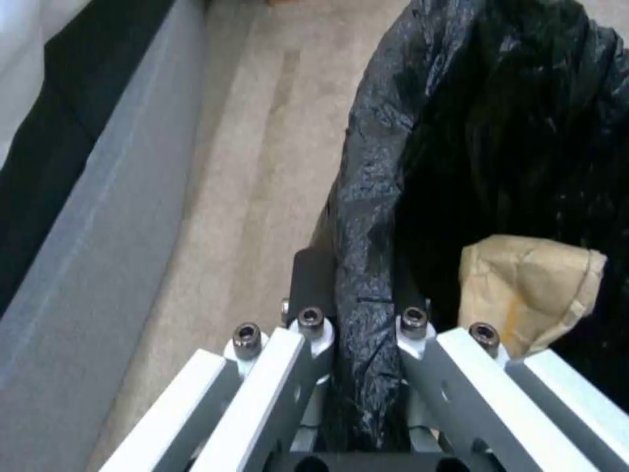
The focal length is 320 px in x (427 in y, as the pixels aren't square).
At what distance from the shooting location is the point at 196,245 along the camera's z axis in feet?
1.925

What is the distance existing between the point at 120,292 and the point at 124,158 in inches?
5.74

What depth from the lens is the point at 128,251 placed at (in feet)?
1.556

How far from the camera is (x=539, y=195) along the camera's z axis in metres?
0.184

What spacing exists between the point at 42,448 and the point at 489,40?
51.2 centimetres

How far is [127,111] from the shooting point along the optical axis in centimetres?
49.5

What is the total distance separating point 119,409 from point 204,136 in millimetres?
448

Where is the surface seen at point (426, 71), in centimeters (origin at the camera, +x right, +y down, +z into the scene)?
(4.2, -4.8, 12.3)

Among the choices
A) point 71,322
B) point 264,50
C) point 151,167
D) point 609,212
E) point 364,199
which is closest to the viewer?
point 364,199

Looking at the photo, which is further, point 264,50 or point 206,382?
point 264,50

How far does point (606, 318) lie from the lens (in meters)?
0.187

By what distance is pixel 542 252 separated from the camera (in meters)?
0.184

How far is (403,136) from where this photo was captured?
0.117m

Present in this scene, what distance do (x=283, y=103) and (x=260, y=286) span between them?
0.363 m

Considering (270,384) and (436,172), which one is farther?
(436,172)

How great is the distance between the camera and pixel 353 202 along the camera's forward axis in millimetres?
108

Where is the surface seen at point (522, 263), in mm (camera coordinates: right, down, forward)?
(122, 11, 189)

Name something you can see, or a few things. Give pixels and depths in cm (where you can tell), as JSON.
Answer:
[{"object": "crumpled brown paper wrapper", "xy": [530, 289]}, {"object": "crinkled black liner", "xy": [373, 216], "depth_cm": 10.6}]
